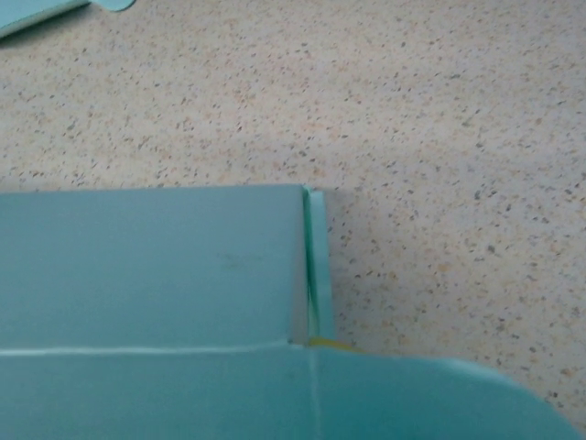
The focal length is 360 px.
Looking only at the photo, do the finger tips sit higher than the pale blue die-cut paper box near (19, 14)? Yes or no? No.
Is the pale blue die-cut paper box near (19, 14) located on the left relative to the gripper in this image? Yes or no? yes
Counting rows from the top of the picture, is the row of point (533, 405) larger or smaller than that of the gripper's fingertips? The row number is larger for point (533, 405).
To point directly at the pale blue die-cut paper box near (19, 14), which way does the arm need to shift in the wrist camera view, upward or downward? That's a move up.
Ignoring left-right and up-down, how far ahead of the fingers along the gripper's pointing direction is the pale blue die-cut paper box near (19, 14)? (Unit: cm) Approx. 27 cm.
